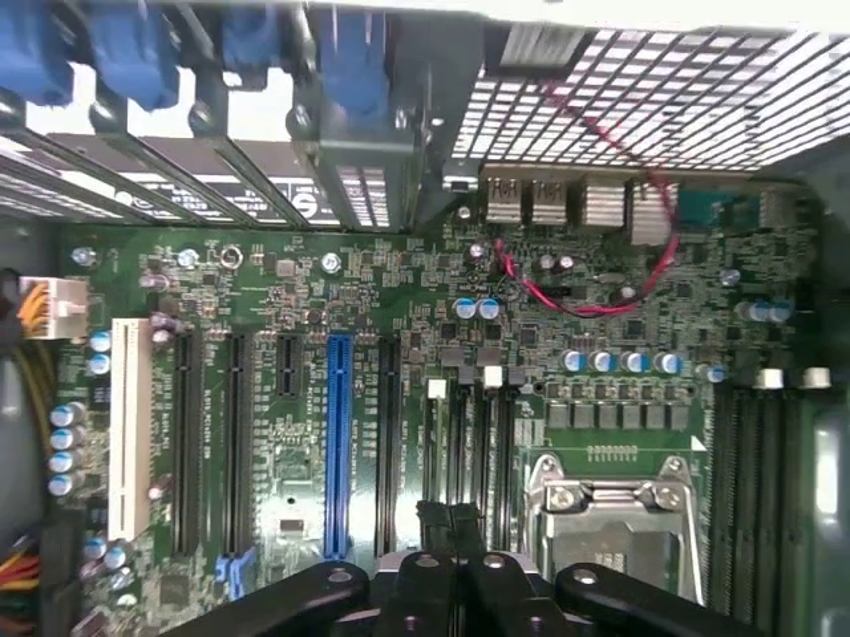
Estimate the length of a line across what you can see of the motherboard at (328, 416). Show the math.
Physical size: about 27.3 cm
Endpoints: (54, 433), (715, 394)
Size in the image = sqrt((715 - 54)^2 + (433 - 394)^2) = 662 px
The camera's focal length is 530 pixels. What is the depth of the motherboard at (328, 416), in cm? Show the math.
Depth = focal length * physical size / size in the image = 530 * 27.3 / 662 = 21.9 cm
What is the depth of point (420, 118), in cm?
11.0
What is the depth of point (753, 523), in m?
0.225
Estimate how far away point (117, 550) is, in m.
0.207
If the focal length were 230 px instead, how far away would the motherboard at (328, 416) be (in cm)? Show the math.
Depth = focal length * physical size / size in the image = 230 * 27.3 / 662 = 9.5 cm
